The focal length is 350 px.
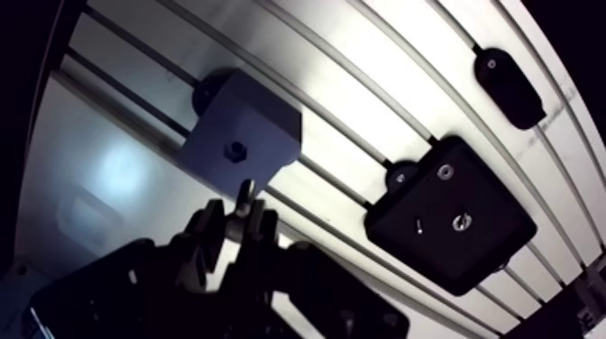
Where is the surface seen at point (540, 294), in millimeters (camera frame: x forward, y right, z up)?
(463, 414, -199)

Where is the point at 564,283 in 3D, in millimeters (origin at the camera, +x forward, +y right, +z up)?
(461, 473, -187)

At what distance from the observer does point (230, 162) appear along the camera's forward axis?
0.27 metres

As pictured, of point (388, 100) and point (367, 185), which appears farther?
point (367, 185)

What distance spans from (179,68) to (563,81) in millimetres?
412

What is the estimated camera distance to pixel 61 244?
0.40 meters

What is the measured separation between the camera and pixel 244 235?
0.443 ft

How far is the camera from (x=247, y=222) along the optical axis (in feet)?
0.49

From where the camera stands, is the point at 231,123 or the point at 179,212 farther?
the point at 179,212

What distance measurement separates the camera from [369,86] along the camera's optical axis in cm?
31.7

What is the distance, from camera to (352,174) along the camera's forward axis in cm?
35.4

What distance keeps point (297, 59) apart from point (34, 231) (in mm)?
436

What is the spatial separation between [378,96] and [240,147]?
0.14 meters

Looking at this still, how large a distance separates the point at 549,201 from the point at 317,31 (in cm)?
36.3

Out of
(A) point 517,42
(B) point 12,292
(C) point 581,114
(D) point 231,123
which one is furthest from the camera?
(B) point 12,292

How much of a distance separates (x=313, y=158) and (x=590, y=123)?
0.35 meters

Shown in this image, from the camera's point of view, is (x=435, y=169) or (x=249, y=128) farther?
(x=435, y=169)

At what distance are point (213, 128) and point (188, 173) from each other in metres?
0.10

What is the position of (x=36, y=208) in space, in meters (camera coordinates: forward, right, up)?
(0.371, -0.359, -0.041)

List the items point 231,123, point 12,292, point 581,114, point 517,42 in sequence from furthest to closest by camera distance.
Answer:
point 12,292 → point 581,114 → point 517,42 → point 231,123

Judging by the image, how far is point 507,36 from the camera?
27.5cm

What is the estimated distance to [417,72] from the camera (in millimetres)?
301

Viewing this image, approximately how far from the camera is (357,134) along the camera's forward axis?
34.2 centimetres
